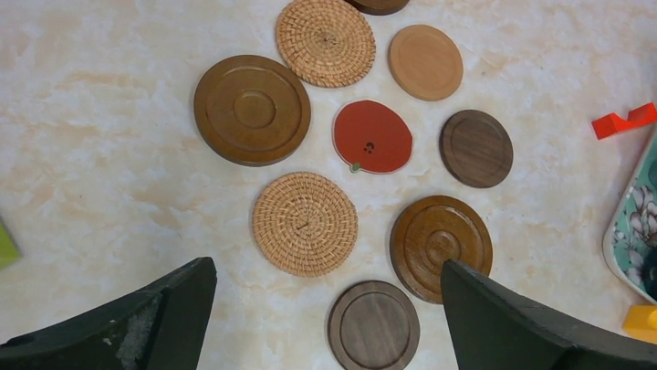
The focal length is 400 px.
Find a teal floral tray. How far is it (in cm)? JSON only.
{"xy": [652, 221], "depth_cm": 47.4}
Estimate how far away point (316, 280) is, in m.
0.366
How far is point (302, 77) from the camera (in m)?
0.396
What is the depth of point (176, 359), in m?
0.112
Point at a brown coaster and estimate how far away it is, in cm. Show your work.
Pixel: (252, 104)
Edge pixels: (199, 84), (303, 136)
Size in the image = √((303 − 199)² + (136 − 84)²) = 116 px
Real size ≈ 10.7 cm
Depth = focal length × real size ÷ size in the image = 400 × 10.7 ÷ 116 = 36.9 cm
